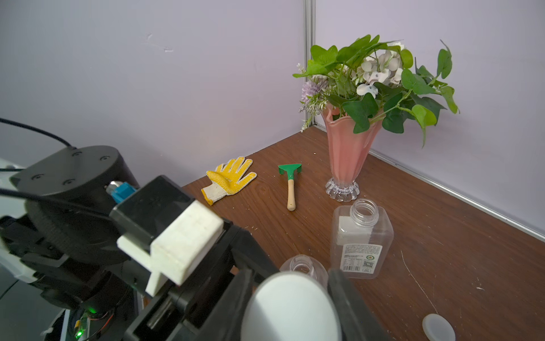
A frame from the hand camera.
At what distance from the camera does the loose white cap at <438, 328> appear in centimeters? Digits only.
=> 30.5
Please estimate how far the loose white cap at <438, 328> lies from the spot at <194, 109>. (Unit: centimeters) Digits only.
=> 72.6
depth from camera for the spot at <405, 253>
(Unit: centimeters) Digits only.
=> 40.3
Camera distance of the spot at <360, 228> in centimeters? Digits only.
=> 29.7
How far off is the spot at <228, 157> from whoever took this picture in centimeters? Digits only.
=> 73.3
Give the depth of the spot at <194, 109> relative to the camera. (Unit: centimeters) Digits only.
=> 59.4
